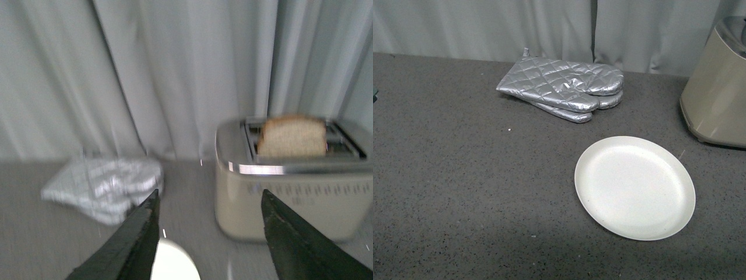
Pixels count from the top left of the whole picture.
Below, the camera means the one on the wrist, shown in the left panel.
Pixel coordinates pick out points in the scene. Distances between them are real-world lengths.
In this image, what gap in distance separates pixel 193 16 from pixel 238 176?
0.308 m

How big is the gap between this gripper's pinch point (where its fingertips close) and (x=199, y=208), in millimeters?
411

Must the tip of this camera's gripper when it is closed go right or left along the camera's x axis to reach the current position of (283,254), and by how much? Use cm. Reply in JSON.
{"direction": "right", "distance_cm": 2.6}

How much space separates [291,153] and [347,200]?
0.114 meters

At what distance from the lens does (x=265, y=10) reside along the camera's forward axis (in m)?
0.419

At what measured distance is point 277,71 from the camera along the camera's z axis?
0.496m

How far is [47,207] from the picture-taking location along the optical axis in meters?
0.534

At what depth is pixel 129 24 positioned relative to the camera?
447 millimetres

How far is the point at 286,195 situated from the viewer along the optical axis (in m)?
0.335

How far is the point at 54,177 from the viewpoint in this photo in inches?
24.43

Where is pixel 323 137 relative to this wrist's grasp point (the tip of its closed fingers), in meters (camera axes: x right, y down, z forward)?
(0.195, -0.030, 0.242)

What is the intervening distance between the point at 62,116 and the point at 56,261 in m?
0.334

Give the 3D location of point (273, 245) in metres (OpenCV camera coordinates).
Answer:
(0.033, 0.039, 0.087)

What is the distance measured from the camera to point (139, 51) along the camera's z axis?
0.485 metres

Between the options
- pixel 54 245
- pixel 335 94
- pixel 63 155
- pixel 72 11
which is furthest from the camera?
pixel 63 155

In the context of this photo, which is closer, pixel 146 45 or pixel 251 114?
pixel 146 45

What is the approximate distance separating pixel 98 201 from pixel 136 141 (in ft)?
0.582

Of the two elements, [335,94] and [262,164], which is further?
[335,94]

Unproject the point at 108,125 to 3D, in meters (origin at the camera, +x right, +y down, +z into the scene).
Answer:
(-0.193, -0.042, 0.574)

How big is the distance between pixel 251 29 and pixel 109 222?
47.4cm

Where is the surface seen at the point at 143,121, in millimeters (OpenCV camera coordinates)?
(-105, -53, 564)

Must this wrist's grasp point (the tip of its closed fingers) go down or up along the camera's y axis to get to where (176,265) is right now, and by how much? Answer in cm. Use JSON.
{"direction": "down", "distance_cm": 18.1}

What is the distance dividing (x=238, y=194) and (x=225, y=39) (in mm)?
304

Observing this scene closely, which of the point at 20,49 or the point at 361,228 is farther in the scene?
the point at 20,49

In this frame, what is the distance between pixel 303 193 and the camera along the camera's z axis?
331 millimetres

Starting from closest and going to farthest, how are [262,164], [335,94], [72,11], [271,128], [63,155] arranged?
[262,164]
[271,128]
[72,11]
[335,94]
[63,155]

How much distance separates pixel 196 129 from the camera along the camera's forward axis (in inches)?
22.64
